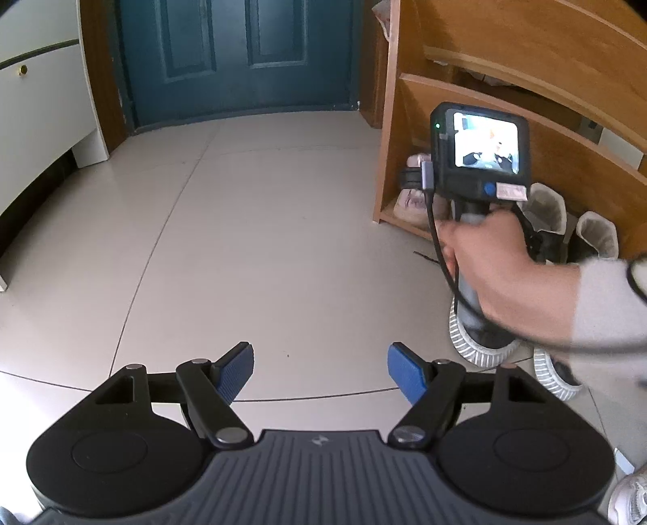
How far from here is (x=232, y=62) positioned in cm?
80.6

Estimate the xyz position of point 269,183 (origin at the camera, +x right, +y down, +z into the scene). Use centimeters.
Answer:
(-9.8, -17.6, 53.7)

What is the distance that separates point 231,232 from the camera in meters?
0.427

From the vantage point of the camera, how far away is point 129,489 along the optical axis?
0.122 feet

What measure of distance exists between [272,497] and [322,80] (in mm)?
1100

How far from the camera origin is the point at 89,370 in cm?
25.2

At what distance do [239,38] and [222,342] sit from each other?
99.9 centimetres

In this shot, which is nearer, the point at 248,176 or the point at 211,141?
the point at 248,176

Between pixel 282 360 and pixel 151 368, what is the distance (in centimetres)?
13.9

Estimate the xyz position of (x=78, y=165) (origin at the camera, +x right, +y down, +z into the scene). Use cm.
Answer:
(-81.3, -37.5, 70.6)

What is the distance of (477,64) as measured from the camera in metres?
0.279

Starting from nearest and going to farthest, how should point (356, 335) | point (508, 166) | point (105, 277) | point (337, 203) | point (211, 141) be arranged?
point (508, 166)
point (356, 335)
point (105, 277)
point (337, 203)
point (211, 141)

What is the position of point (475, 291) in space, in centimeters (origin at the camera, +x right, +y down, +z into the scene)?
(11.1, 1.0, 19.9)

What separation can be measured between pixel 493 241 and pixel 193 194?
50.6 centimetres

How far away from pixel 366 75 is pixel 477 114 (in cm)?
82.3

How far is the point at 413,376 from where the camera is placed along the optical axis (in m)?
0.103

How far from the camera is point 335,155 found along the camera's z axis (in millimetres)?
632

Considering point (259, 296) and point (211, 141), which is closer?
point (259, 296)

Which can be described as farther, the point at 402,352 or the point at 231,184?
the point at 231,184

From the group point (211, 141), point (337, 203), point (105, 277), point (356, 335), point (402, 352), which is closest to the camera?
point (402, 352)

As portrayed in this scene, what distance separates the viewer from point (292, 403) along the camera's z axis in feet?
0.807

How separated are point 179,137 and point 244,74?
319mm

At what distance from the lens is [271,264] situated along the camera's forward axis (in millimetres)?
377
